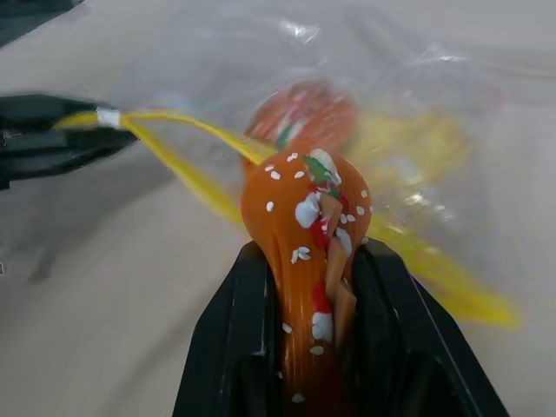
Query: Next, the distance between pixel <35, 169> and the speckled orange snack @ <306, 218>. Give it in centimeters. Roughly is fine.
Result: Approx. 17 centimeters
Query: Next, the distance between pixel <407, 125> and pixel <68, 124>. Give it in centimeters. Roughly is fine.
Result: Approx. 18 centimeters
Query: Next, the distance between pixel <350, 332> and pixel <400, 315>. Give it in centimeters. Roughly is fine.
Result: Approx. 1 centimeter
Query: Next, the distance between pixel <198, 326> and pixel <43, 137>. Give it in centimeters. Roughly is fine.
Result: Approx. 16 centimeters
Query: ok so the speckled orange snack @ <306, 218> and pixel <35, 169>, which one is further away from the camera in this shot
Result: Pixel <35, 169>
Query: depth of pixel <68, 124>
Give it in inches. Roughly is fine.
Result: Approx. 7 inches
